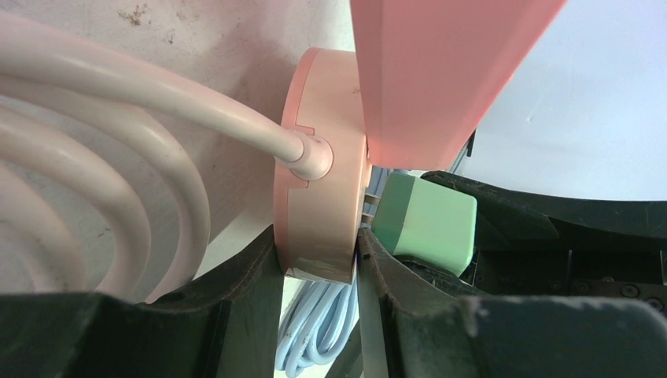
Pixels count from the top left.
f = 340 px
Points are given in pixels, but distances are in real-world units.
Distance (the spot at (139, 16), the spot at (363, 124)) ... 0.07 m.
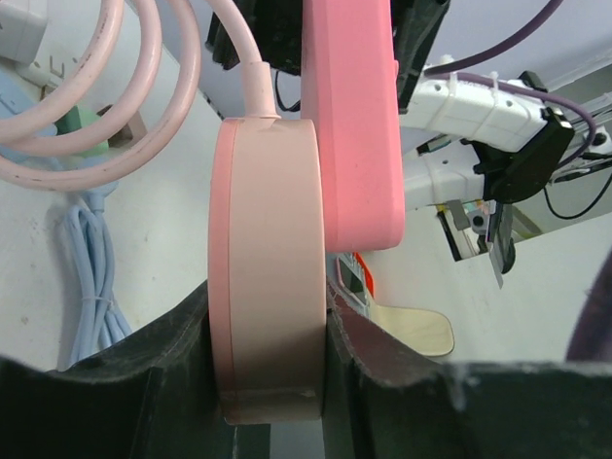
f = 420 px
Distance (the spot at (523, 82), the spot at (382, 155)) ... 0.42 m.
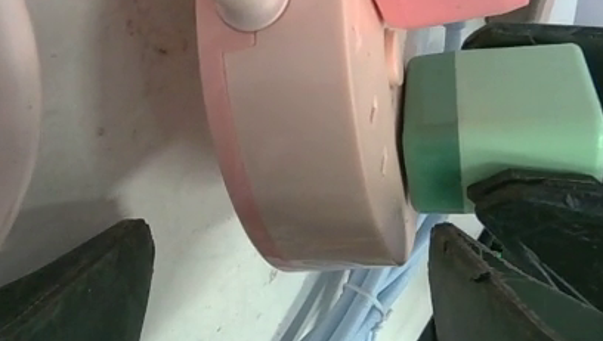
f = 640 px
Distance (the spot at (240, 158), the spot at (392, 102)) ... 0.04 m.
